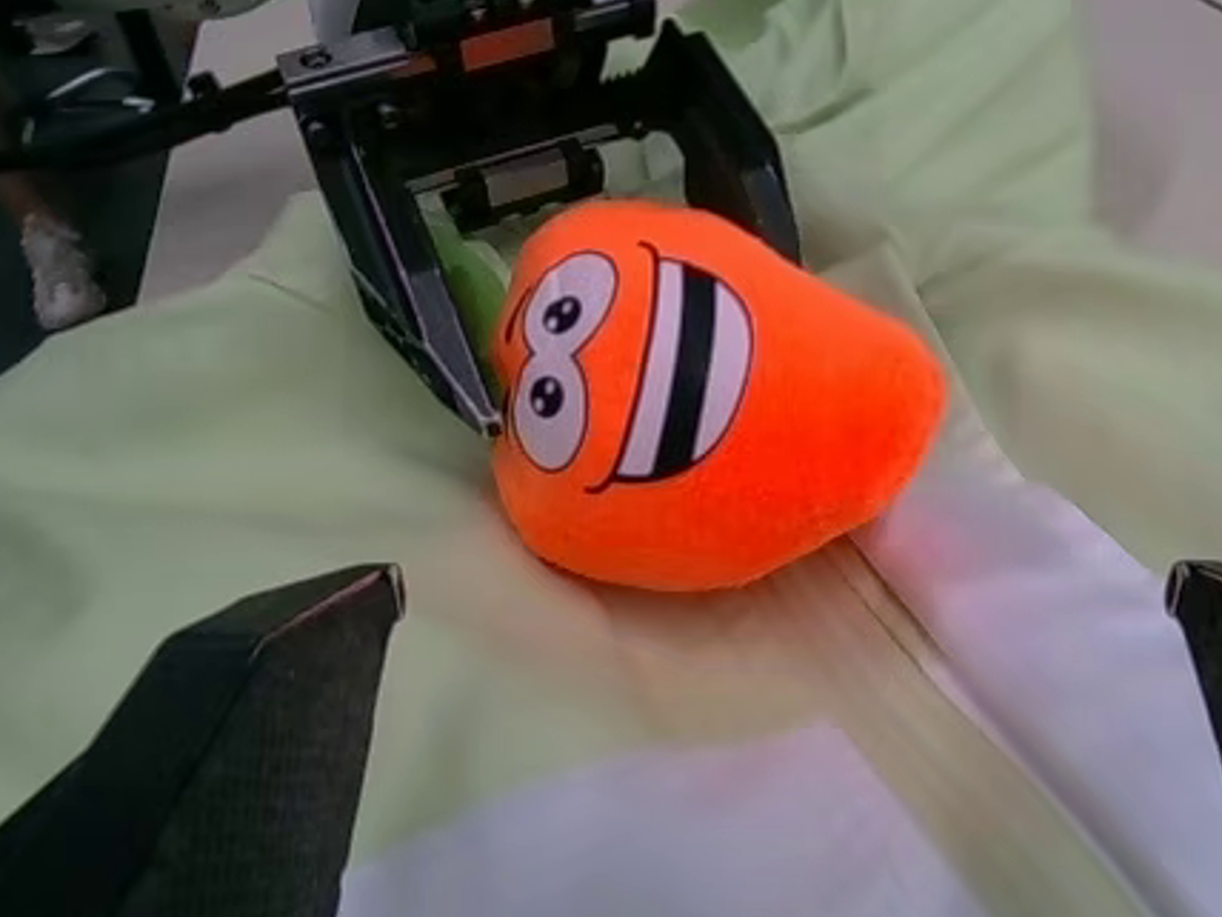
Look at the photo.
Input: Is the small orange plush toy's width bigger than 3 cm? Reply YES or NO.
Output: YES
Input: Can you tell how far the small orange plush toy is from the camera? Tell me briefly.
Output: 17.2 cm or so.
